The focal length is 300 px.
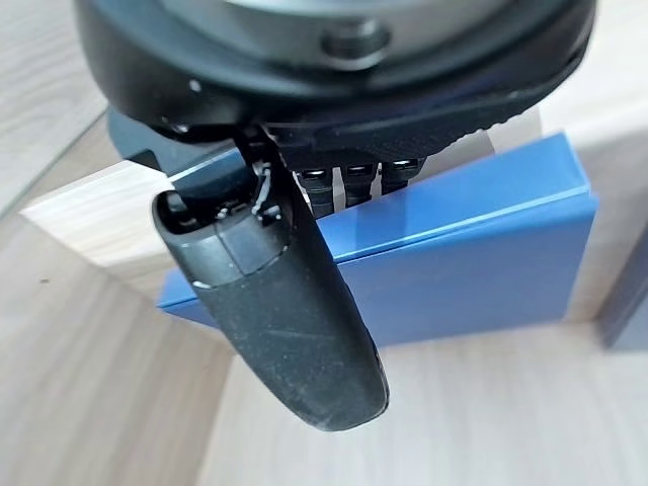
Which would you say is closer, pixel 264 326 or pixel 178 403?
pixel 264 326

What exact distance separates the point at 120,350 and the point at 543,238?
382 millimetres

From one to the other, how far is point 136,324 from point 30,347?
0.320 ft

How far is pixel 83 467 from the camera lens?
270 millimetres

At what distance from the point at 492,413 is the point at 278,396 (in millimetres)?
321

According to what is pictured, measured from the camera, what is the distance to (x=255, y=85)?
0.157 ft

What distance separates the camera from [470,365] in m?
0.343

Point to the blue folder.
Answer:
(476, 252)

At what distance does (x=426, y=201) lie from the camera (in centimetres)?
13.0

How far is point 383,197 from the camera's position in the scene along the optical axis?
14.5 cm

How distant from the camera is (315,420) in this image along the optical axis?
0.087 metres

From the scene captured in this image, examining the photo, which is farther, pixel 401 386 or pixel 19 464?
pixel 401 386

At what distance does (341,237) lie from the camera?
147 mm

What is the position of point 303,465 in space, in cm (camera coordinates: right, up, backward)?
(-2.2, -23.9, -34.4)

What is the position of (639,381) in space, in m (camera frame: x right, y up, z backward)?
(0.294, -0.119, -0.278)

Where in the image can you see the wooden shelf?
(457,415)

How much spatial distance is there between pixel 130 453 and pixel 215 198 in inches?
14.82

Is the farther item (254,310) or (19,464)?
(19,464)

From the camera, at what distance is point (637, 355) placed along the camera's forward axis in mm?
291
